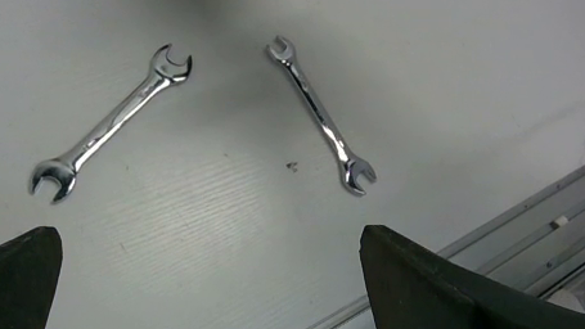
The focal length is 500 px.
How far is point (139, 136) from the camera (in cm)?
37.2
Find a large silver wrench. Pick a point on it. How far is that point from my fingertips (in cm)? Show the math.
Where the fingertips would meet: at (208, 235), depth ~ 14.9 cm
Large silver wrench: at (166, 73), depth ~ 39.2 cm
Ahead = object depth - fingertip depth = 39.2 - 14.9 = 24.3 cm
Right of the fingertips ~ -4.2 cm
Down from the fingertips ~ -9.9 cm
Total distance = sqrt(ahead**2 + right**2 + down**2) = sqrt(24.3**2 + (-4.2)**2 + (-9.9)**2) = 26.6 cm
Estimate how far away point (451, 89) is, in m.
0.47
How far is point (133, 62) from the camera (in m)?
0.39
